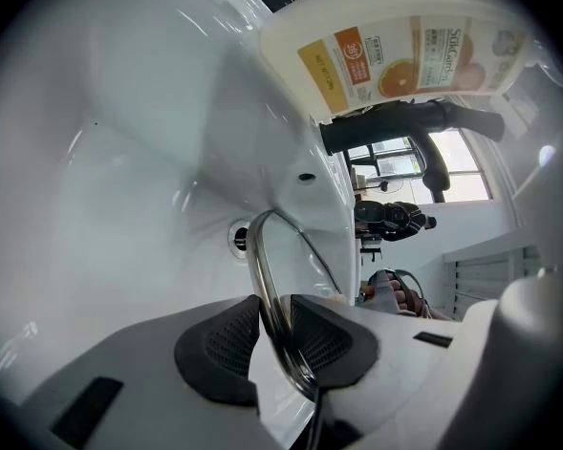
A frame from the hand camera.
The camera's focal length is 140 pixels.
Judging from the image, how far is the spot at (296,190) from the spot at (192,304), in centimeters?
~19.5 cm
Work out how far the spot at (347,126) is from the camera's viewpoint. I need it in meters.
~0.150 m
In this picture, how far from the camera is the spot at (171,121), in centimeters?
~8.8 cm
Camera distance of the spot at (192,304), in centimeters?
~13.2 cm
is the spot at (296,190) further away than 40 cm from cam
no
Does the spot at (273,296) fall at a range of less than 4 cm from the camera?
no
